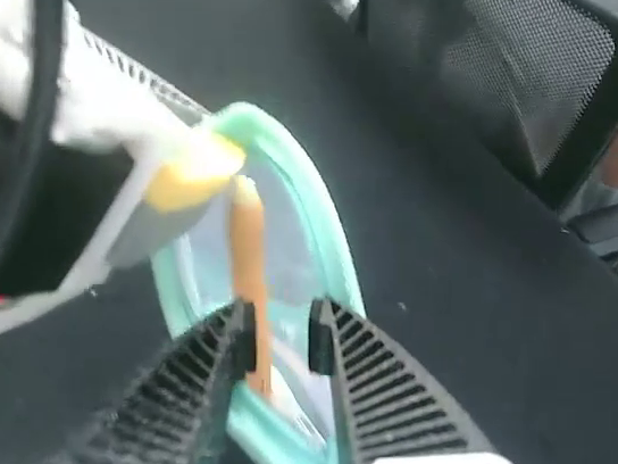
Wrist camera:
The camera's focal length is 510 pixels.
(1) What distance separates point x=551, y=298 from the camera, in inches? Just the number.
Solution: 16.0
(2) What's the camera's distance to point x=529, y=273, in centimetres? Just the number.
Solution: 41.6
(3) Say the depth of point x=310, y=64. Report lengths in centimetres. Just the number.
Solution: 49.6
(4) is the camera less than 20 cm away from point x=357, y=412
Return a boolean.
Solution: True
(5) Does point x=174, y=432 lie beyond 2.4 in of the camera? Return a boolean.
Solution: True
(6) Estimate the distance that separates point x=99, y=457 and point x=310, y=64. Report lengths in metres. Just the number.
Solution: 0.460
